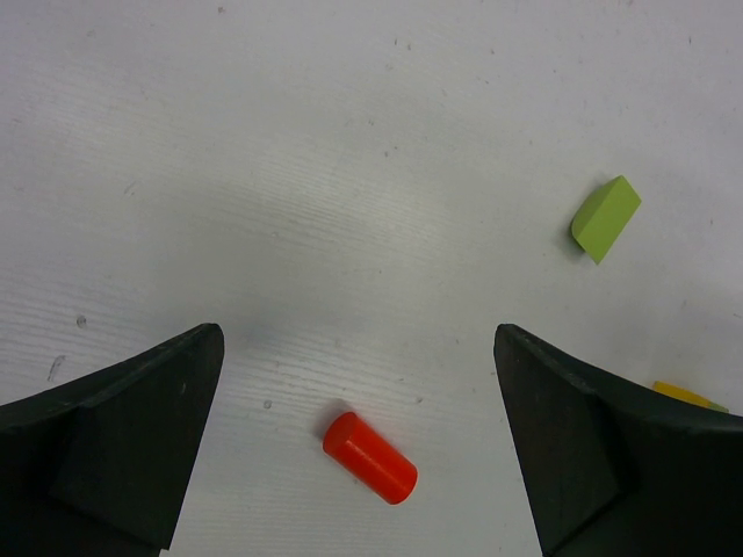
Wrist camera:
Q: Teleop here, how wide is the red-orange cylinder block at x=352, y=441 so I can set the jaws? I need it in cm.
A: 2.3 cm
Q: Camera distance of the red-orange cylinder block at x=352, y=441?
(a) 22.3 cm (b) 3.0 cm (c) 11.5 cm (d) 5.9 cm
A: (a) 22.3 cm
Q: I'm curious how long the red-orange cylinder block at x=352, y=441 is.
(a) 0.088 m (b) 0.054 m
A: (b) 0.054 m
